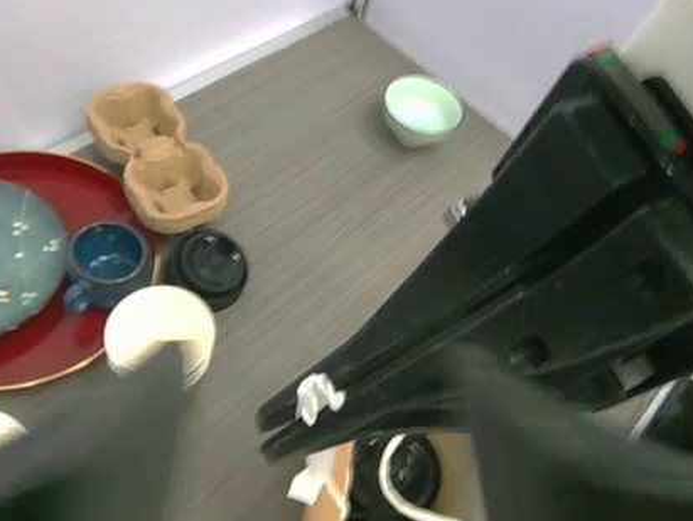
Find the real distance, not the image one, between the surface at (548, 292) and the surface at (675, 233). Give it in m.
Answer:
Looks like 0.029 m.
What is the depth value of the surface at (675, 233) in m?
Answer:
Close to 0.129 m.
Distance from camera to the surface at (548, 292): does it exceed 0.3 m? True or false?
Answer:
false
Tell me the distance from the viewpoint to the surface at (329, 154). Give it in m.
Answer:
Approximately 0.901 m.
